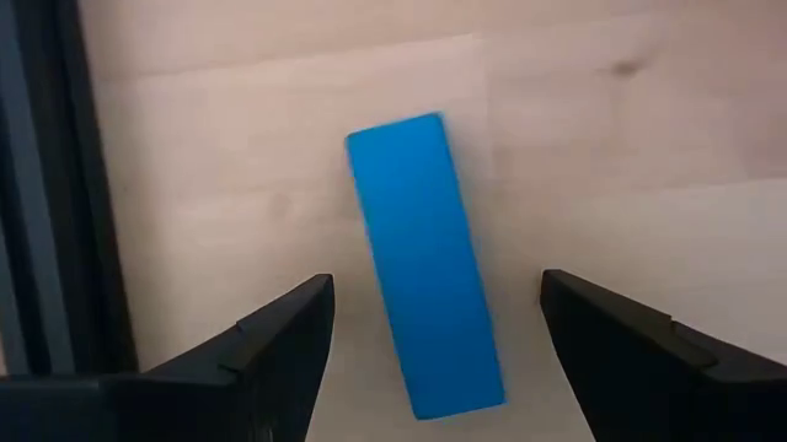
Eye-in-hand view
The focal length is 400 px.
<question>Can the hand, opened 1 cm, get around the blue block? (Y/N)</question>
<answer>N</answer>
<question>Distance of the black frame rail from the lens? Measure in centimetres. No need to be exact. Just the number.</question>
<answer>10</answer>
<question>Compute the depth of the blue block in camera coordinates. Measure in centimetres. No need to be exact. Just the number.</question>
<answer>10</answer>
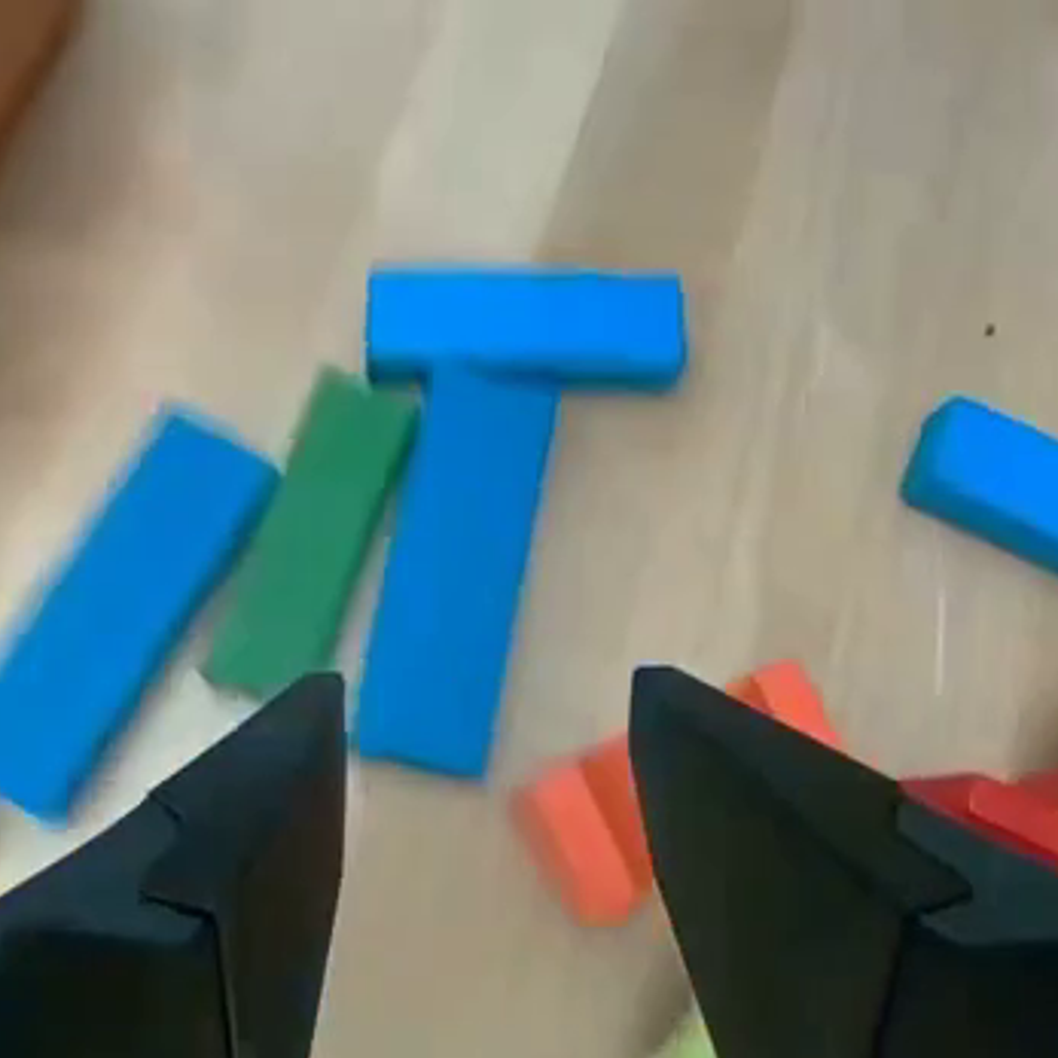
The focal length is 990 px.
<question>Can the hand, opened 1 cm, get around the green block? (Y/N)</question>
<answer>N</answer>
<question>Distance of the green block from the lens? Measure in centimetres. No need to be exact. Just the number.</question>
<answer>22</answer>
